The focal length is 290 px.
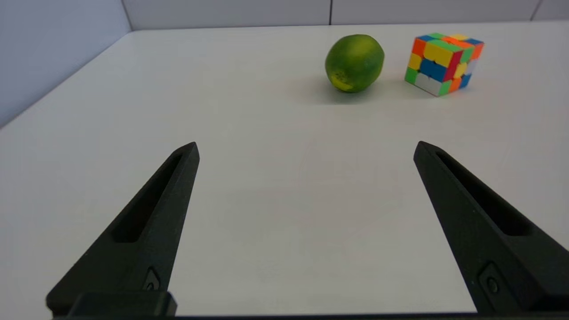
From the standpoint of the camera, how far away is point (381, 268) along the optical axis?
182 millimetres

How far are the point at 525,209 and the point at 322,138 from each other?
0.569ft

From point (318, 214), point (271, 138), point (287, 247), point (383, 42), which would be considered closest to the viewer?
point (287, 247)

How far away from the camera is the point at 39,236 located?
20.6cm

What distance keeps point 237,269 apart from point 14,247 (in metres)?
0.161

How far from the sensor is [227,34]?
544mm

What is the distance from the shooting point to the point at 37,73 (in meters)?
0.373

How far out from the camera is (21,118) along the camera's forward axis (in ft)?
1.085

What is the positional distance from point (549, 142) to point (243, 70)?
1.201ft

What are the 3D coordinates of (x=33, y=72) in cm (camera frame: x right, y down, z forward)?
(-33.0, -11.8, 36.7)

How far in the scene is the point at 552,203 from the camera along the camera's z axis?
0.218m

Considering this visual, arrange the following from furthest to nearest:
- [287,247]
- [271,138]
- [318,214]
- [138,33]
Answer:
[138,33]
[271,138]
[318,214]
[287,247]

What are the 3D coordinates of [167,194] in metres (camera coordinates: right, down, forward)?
(-0.037, 0.009, 0.087)

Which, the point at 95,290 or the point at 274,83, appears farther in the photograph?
the point at 274,83

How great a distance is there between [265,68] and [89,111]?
0.765 feet

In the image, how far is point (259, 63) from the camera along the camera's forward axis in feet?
1.427

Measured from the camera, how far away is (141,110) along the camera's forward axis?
338mm

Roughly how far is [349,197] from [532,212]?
0.135 meters

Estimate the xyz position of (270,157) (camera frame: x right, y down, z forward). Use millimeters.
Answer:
(-17, -6, 268)

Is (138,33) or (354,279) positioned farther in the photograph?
(138,33)

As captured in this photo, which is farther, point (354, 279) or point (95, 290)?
point (354, 279)

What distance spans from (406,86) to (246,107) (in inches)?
8.10

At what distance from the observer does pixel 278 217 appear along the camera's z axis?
215 millimetres
